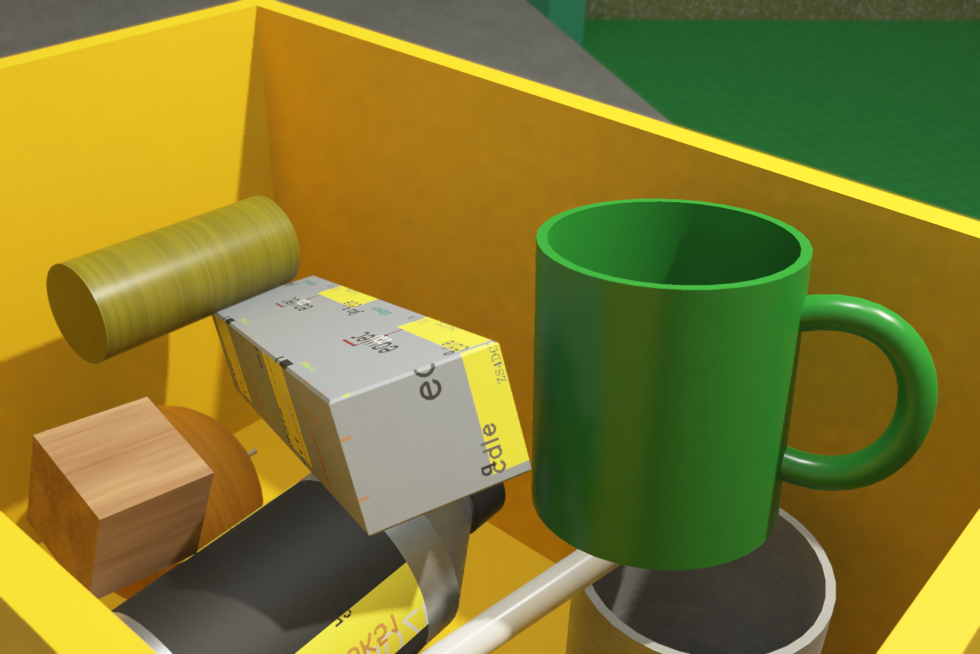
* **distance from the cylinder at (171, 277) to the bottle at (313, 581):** 15.5 centimetres.
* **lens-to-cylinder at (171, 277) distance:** 39.4 centimetres.
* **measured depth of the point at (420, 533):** 30.7 centimetres.
